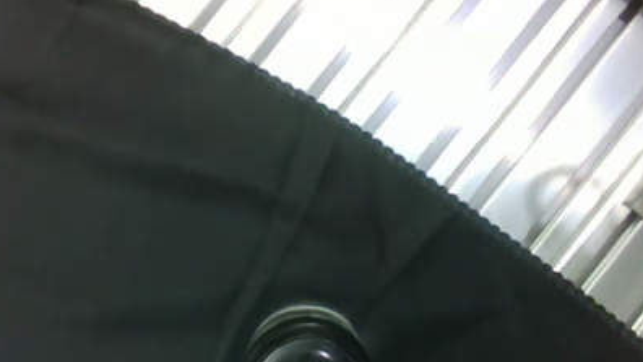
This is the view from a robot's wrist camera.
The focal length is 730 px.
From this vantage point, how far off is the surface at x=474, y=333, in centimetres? 43.6cm.
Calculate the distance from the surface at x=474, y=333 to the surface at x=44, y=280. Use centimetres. 25.5cm.
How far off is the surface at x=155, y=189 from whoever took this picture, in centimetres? 43.0cm.
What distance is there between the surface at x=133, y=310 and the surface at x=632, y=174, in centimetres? 31.0cm.
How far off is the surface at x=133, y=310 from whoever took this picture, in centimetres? 42.8cm.
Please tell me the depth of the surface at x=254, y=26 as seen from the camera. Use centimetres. 44.0cm.
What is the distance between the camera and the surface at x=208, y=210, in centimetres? 43.1cm.
